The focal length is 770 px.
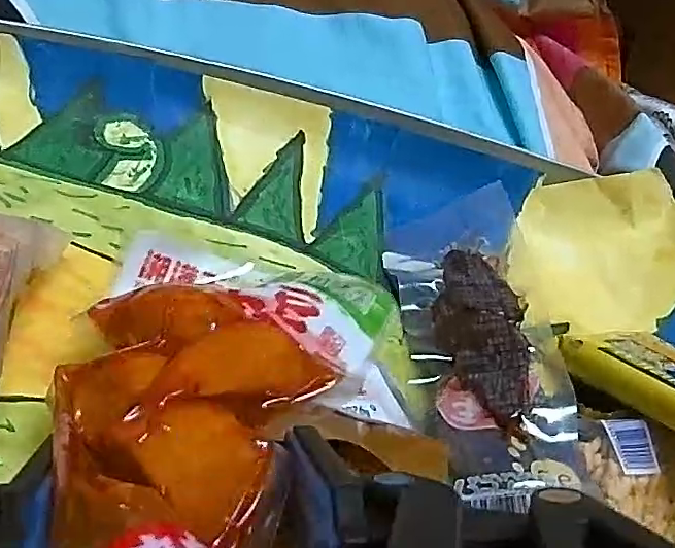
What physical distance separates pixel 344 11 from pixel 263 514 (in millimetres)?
273

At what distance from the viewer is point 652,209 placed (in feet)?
1.10

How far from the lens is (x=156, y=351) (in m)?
0.14

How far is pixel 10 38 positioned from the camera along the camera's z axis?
0.892 feet

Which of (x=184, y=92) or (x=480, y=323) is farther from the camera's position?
(x=184, y=92)

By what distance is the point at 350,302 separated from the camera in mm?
262

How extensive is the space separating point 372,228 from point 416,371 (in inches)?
3.11

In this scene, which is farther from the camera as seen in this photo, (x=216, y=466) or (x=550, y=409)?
(x=550, y=409)

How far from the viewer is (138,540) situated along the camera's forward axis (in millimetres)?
113

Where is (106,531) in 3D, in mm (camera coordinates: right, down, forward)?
(-37, 43, 118)

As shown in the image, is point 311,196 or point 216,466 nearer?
point 216,466

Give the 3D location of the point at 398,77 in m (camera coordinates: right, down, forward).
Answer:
(0.030, -0.089, 0.341)

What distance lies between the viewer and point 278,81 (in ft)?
0.99

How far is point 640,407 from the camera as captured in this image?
230 mm

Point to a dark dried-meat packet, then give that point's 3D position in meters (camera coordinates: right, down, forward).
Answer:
(480,339), at (0.045, 0.020, 0.237)

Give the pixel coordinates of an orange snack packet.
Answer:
[176, 416]

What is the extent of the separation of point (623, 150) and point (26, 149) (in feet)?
1.00

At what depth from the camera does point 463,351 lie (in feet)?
0.76

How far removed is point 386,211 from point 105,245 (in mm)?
118
